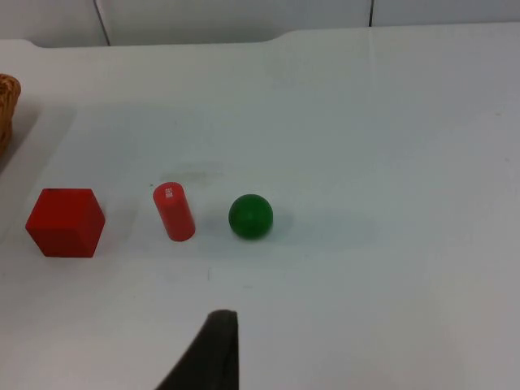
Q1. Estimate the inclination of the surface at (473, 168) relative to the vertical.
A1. about 90 deg

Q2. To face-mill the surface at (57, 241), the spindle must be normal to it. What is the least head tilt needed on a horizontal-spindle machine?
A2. about 0 deg

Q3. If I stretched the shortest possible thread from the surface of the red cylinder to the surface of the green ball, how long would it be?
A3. about 4 cm

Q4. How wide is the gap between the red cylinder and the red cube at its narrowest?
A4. about 7 cm

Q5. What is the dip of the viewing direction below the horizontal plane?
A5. about 48 deg

